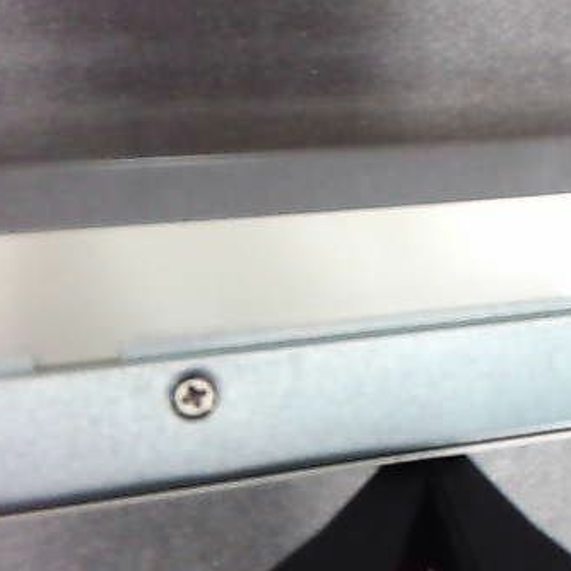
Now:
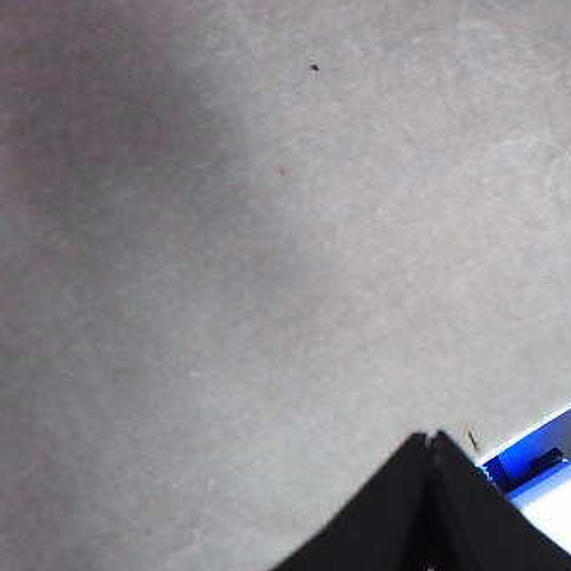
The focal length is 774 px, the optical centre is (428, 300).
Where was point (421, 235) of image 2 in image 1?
out of view
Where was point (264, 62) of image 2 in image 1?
out of view
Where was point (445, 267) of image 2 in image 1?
out of view
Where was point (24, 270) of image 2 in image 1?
out of view
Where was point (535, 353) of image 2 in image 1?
out of view
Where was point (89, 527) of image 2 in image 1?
out of view
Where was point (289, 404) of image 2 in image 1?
out of view
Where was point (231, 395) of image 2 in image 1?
out of view
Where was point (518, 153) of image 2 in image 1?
out of view
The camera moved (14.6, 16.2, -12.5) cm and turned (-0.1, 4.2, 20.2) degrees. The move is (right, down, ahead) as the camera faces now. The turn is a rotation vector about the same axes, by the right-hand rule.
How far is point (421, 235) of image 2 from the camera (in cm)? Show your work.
Same point in image 1: out of view, so can't triangulate
Estimated depth ≈ 33.8 cm
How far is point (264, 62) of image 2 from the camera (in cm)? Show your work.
Same point in image 1: out of view, so can't triangulate
Estimated depth ≈ 33.2 cm
